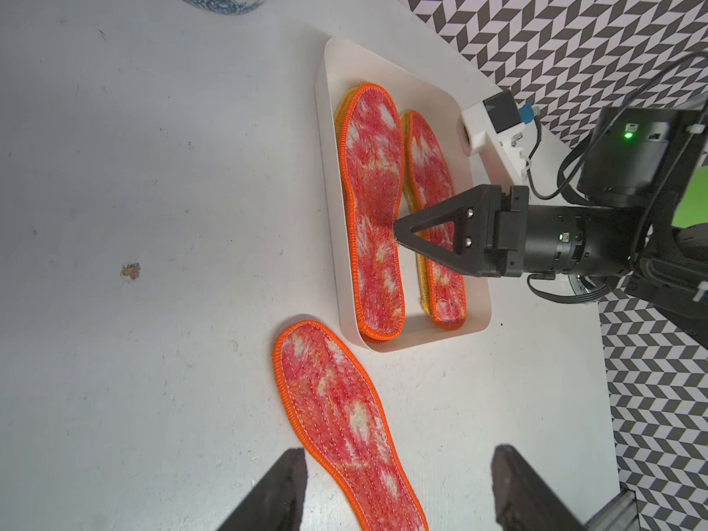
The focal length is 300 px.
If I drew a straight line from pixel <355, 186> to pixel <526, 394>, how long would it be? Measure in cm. 39.8 centimetres
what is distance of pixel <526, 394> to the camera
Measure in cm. 43.5 centimetres
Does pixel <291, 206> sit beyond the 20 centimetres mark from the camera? yes
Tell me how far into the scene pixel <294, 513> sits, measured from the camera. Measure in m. 0.080 metres
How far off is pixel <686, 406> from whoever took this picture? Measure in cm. 51.9 centimetres
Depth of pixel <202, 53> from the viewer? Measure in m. 0.273 metres
